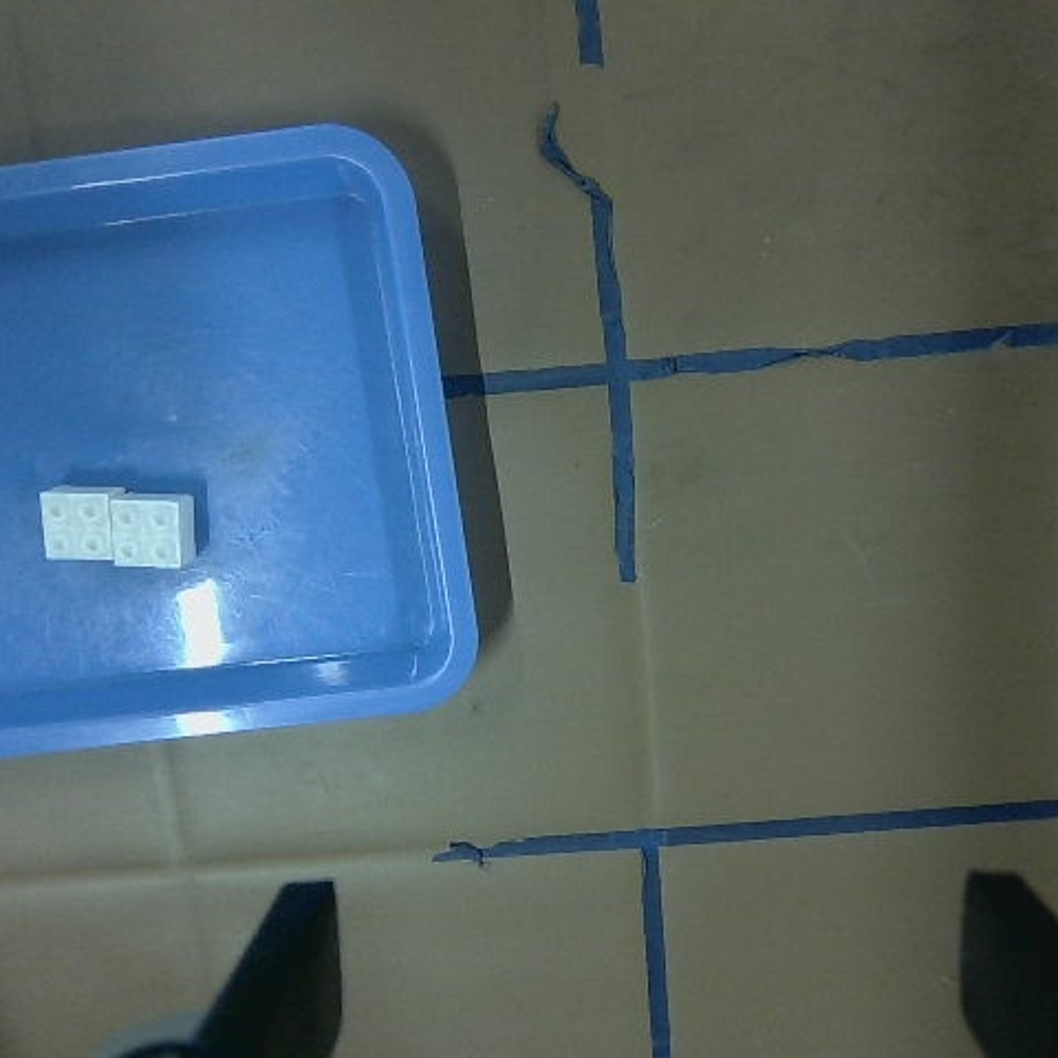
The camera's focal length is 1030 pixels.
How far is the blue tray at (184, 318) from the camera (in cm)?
46.2
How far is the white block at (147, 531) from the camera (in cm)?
46.9
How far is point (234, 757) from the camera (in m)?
0.52
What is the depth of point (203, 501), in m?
0.49
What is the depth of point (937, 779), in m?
0.52
